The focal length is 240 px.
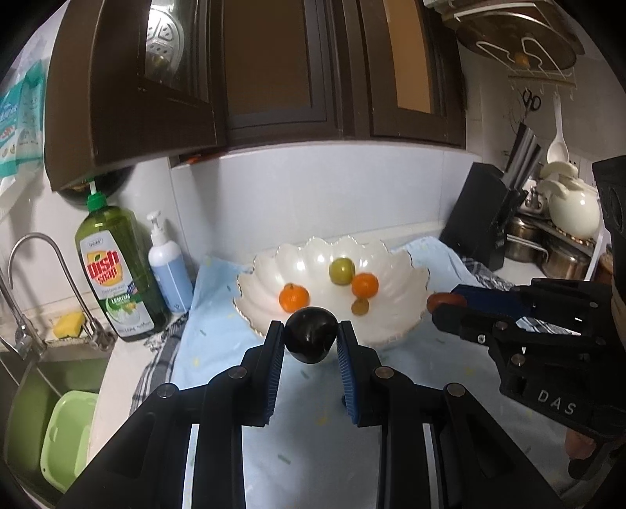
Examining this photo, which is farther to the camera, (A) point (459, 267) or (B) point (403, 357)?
(A) point (459, 267)

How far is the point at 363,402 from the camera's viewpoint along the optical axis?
0.228 feet

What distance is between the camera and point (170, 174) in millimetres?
338

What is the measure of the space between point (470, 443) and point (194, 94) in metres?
0.441

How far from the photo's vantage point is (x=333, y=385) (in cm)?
25.8

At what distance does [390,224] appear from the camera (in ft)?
1.735

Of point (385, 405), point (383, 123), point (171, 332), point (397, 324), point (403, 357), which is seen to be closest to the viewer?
point (385, 405)

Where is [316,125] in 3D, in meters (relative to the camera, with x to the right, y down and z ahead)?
(0.015, -0.339, 0.512)

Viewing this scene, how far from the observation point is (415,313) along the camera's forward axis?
291 mm

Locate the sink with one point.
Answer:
(35, 391)

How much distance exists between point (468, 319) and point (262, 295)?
1.042 feet

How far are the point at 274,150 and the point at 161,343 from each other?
374mm

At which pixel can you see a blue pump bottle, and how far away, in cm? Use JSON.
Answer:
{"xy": [169, 269], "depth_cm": 34.0}

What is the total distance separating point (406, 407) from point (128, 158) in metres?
0.208

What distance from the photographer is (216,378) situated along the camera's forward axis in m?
0.075

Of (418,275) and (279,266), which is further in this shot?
(279,266)

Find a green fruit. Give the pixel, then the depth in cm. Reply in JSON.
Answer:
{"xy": [341, 270], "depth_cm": 41.2}

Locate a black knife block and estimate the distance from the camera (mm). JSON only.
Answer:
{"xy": [481, 219], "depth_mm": 410}

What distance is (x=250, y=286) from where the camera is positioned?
0.366 metres

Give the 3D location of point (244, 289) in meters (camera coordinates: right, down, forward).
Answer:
(-0.097, 0.034, 0.347)

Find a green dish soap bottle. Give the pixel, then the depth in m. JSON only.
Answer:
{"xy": [114, 274], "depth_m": 0.269}

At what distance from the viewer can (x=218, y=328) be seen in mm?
357

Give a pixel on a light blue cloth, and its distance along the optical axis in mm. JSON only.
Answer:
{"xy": [219, 313], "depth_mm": 387}
